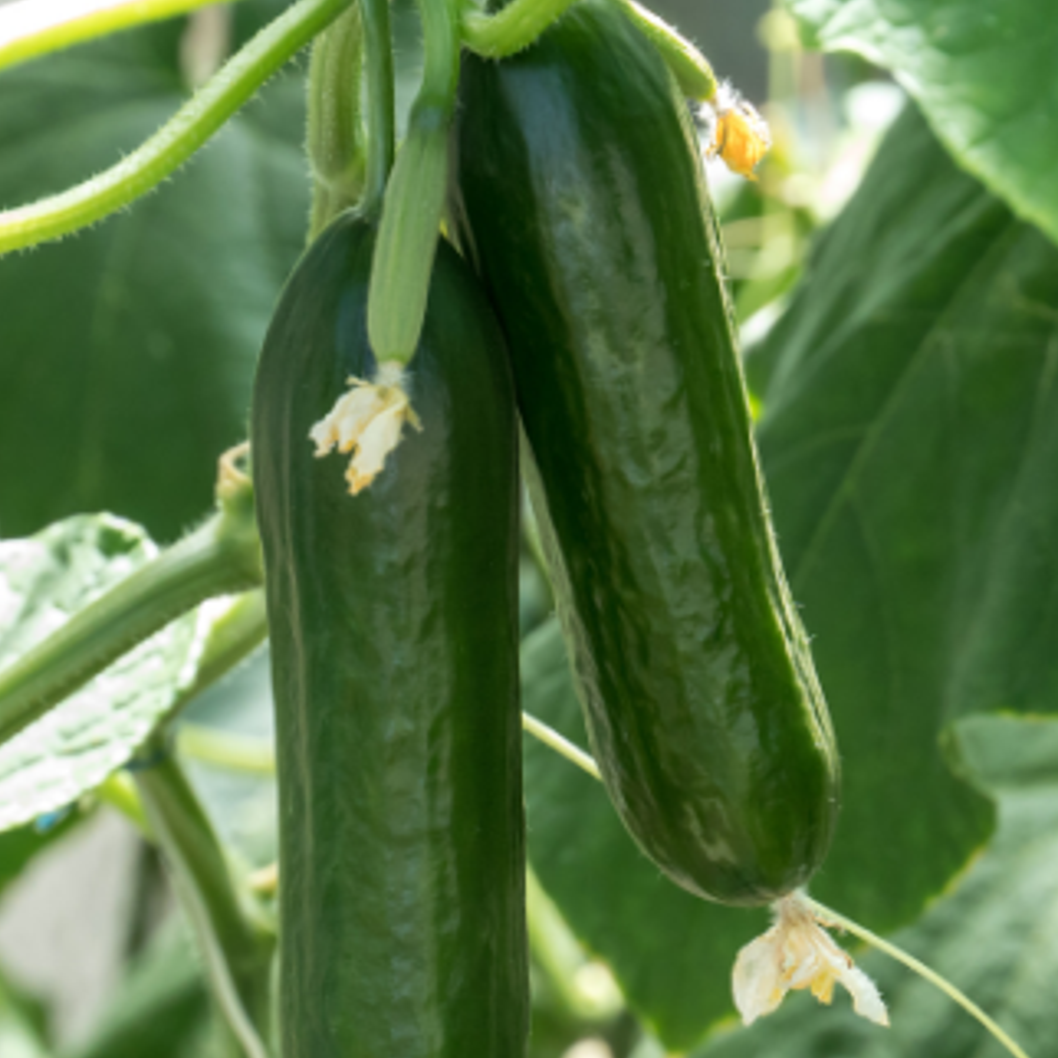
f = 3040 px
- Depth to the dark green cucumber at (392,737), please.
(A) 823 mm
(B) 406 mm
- (B)
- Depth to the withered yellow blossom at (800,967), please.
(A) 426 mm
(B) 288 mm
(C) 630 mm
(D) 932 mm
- (A)
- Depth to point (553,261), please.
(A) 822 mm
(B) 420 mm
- (B)
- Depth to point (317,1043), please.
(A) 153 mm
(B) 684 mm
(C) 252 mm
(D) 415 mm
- (D)
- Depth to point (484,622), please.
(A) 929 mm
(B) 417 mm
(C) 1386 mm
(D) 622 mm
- (B)
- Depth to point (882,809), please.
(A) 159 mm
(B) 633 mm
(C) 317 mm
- (B)
